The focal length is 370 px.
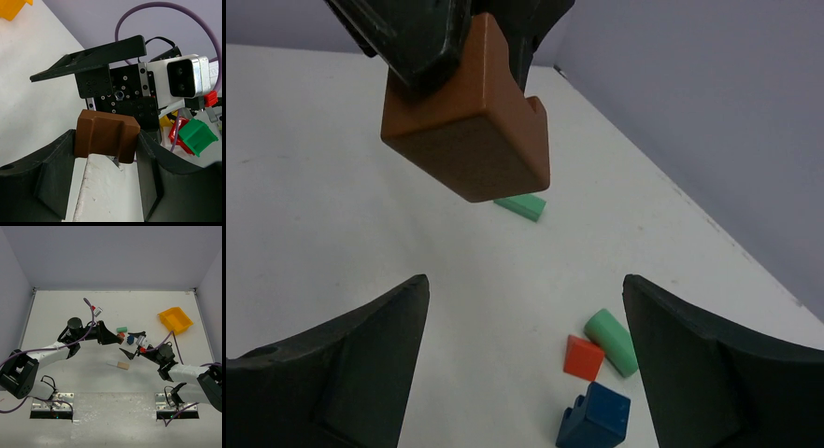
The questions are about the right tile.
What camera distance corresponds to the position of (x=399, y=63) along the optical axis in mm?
86

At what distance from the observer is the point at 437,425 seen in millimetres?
259

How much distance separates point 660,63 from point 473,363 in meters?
0.584

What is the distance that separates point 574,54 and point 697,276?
1.794ft

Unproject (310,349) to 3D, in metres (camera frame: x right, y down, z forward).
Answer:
(-0.045, 0.025, 0.074)

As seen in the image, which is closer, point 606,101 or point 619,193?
point 619,193

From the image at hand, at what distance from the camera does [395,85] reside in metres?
0.094

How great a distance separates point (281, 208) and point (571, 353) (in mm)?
300

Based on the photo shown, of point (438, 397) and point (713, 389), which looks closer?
point (713, 389)

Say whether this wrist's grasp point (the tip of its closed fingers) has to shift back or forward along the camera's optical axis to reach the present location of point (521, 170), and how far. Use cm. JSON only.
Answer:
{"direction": "back", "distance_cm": 4.2}

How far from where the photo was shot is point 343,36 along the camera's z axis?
59.8 centimetres

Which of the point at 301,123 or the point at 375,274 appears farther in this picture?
the point at 301,123

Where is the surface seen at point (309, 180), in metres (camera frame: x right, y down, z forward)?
(-0.231, -0.051, 0.375)

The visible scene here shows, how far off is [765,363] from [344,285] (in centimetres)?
31.9

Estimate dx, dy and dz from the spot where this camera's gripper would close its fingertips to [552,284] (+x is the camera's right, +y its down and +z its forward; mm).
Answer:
(21, 39, 229)

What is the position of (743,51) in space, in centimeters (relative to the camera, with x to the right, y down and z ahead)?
(30.6, -25.9, 52.7)

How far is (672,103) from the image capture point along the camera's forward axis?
629mm

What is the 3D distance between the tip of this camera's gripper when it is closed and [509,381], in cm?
18.4

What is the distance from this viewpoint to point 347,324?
0.092 meters

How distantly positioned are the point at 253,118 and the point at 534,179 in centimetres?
45.2

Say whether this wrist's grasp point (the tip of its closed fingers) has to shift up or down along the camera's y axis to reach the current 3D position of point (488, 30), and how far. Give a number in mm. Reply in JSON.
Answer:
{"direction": "up", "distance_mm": 67}

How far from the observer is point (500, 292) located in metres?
0.354

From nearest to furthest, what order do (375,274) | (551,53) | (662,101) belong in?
(375,274) → (662,101) → (551,53)

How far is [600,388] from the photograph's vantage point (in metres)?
0.254

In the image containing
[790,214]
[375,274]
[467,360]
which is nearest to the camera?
[467,360]

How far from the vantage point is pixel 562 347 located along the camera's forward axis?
33.5cm

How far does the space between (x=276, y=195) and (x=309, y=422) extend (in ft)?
1.170
